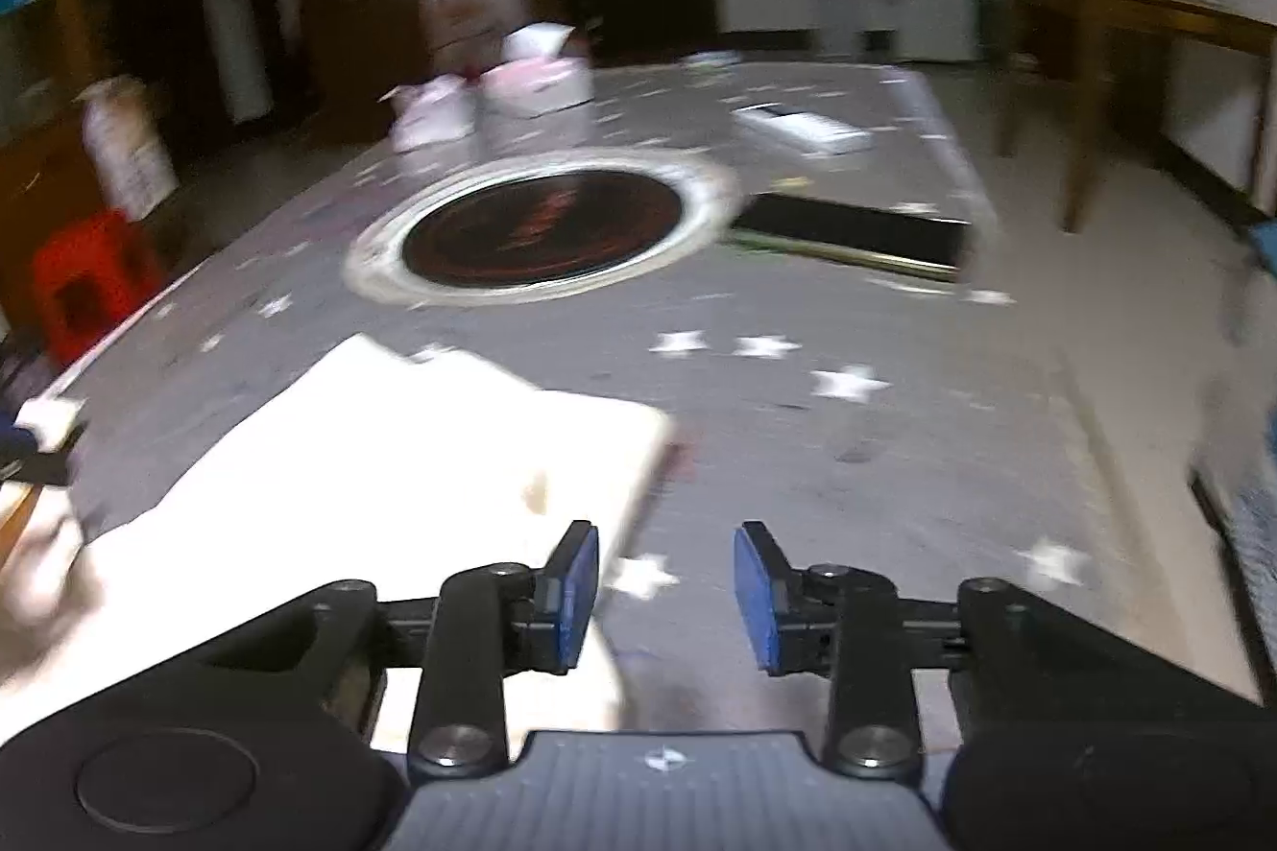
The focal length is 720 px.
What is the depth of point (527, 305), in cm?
44.1
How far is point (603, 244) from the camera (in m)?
0.518
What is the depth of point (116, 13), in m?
3.138
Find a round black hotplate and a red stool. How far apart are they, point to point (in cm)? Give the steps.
Round black hotplate: pixel (560, 226), depth ≈ 55.5 cm
Red stool: pixel (96, 270), depth ≈ 151.7 cm
Gap in the image plane ≈ 150.9 cm
Depth gap = 151.7 − 55.5 = 96.2 cm
Straight-line distance = √(gap in the image plane² + depth gap²) = √(150.9² + 96.2²) = 179.0 cm
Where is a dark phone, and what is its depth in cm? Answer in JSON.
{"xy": [784, 222], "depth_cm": 48.8}
